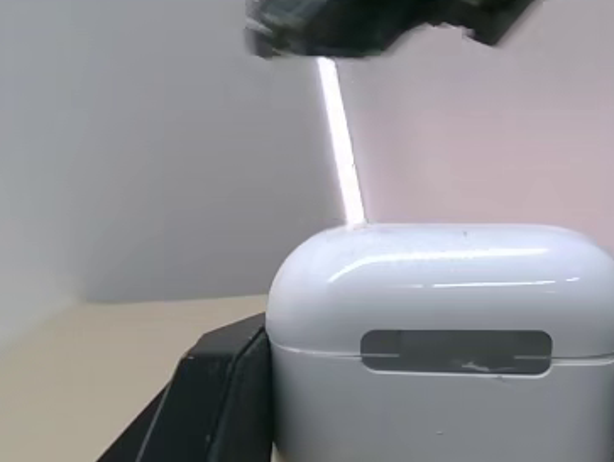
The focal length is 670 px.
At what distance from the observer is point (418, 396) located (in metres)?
0.085

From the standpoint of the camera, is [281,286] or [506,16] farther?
[506,16]

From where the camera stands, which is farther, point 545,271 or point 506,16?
point 506,16

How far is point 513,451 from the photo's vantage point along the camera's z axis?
84 mm

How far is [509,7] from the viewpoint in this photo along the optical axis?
164mm

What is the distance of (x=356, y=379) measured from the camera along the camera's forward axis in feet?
0.281

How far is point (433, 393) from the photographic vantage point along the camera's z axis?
0.085m

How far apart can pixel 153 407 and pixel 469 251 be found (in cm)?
4.1

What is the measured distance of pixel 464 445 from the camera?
0.280ft

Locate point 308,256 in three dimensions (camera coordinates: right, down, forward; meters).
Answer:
(0.000, 0.003, 0.085)

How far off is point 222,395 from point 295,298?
0.017 m

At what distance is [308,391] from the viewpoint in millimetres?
87

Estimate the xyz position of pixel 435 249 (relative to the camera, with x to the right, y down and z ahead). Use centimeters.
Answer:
(1.6, 0.2, 8.2)

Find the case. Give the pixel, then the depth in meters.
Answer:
[452,368], 0.084 meters

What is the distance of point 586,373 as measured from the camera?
81 millimetres

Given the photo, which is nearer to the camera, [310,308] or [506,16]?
[310,308]
